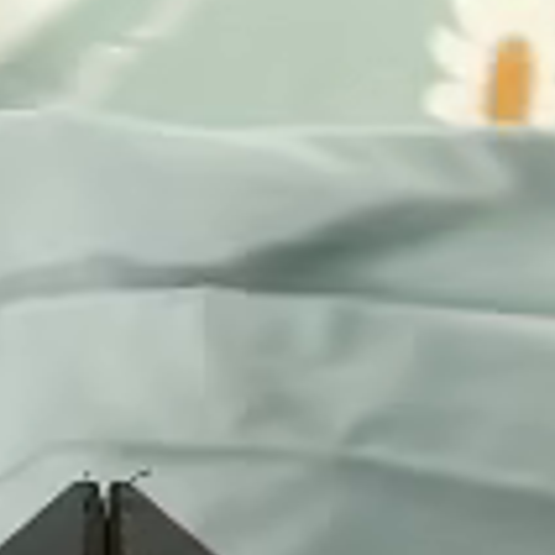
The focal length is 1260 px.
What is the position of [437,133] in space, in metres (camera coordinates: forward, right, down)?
(0.453, 0.055, -0.050)

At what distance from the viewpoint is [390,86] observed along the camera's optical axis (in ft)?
1.423

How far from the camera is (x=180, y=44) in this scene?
1.128 feet

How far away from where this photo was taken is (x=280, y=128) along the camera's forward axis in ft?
1.269

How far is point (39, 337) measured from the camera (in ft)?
1.052

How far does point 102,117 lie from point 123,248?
0.037 metres

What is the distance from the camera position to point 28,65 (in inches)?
11.86

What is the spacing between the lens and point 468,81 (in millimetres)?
476

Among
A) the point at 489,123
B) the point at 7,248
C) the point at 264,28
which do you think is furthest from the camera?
the point at 489,123

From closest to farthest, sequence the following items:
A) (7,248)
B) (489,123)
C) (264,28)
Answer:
(7,248) → (264,28) → (489,123)

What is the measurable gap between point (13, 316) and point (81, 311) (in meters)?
0.023

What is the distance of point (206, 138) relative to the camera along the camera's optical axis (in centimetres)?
35.8

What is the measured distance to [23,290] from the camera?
31.4 centimetres

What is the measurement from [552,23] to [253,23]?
0.638 ft

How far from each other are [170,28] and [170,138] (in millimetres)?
29

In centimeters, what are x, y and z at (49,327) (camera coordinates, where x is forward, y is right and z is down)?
(32.3, -5.9, 1.3)

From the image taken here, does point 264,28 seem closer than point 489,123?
Yes

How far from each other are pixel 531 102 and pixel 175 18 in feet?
0.723

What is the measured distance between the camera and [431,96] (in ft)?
1.501

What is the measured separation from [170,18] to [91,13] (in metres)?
0.030

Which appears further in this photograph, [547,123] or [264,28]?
[547,123]

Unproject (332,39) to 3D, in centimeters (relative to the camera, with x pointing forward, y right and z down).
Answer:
(40.1, 1.7, -7.4)
